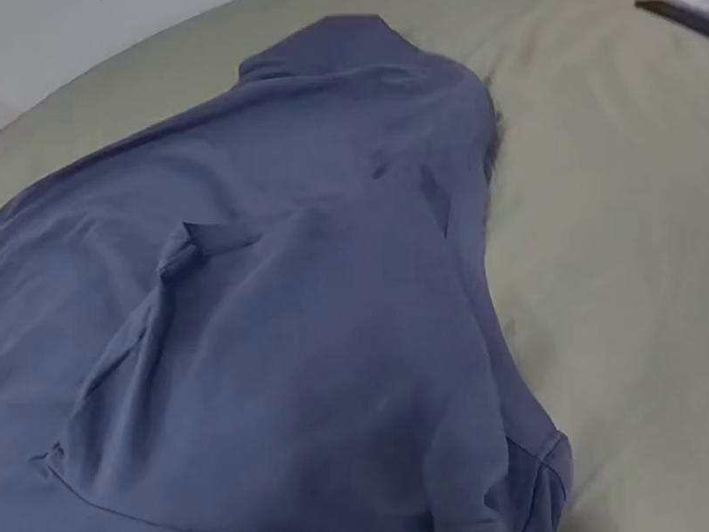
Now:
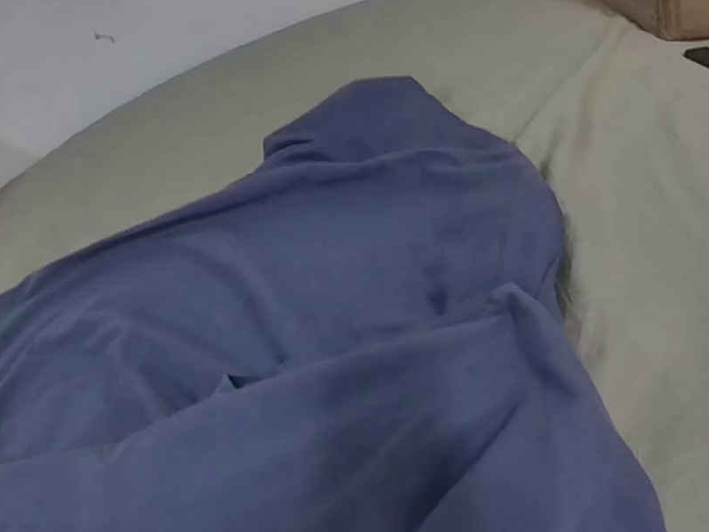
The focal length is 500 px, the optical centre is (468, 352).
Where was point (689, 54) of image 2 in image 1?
[639, 3]
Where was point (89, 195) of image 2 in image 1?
[72, 131]
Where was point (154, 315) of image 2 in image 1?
[128, 206]
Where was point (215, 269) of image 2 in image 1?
[187, 167]
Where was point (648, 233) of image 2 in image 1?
[573, 129]
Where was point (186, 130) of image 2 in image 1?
[168, 72]
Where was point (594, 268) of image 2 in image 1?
[520, 152]
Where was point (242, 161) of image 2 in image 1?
[219, 85]
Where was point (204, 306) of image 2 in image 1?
[174, 195]
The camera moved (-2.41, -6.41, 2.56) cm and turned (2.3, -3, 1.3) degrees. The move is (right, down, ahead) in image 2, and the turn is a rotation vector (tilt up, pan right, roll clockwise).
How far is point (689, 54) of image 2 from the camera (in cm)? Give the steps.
In image 1: (639, 3)
Lens distortion: too large to triangulate
Depth by eye: about 41.3 cm
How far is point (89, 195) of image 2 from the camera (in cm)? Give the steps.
In image 1: (72, 131)
Lens distortion: too large to triangulate
Depth by eye: about 53.6 cm
